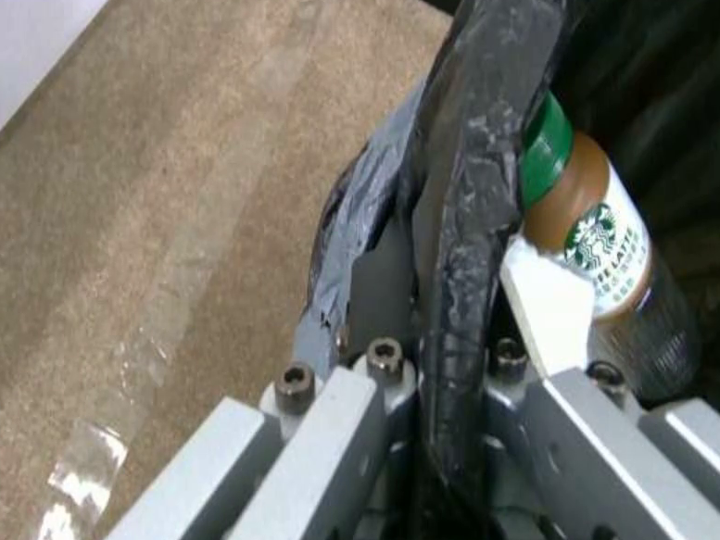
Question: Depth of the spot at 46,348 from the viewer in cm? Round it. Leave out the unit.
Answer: 41

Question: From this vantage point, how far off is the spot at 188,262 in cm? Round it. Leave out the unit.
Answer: 46

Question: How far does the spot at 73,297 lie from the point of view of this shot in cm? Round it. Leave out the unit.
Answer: 43

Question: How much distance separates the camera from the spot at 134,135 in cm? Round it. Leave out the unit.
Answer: 49

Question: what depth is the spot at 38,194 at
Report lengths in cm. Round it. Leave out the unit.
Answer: 45

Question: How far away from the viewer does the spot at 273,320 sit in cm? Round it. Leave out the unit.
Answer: 46

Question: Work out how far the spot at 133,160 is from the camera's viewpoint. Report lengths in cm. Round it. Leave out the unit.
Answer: 48

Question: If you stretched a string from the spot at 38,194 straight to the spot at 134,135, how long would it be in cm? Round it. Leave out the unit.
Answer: 10

